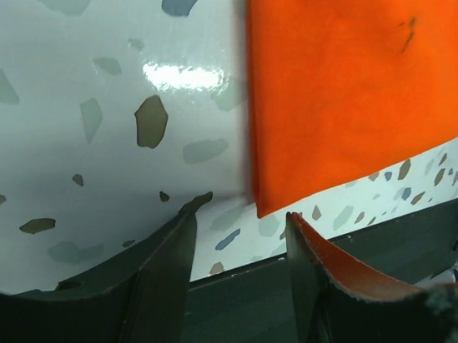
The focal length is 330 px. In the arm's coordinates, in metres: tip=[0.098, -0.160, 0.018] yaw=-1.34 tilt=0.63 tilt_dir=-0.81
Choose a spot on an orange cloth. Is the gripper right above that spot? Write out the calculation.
Orange cloth: at (380, 58)
Spot straight below the gripper: (225, 201)
Error right in the picture: about 0.075 m
Error up in the picture: about 0.062 m
Picture right, in the arm's axes = (cos(yaw), sin(yaw)) = (cos(-1.34), sin(-1.34)) = (0.229, -0.973)
Picture up, in the arm's axes = (-sin(yaw), cos(yaw)) = (0.973, 0.229)
Move = error right * picture right + error up * picture up = 0.075 * (0.229, -0.973) + 0.062 * (0.973, 0.229) = (0.078, -0.059) m
Target = tip + move = (0.098, -0.160) + (0.078, -0.059) = (0.176, -0.219) m
Distance to move = sqrt(0.078^2 + (-0.059)^2) = 0.098 m
Lined up (within 0.02 m)? 0.098 >= 0.02, so no
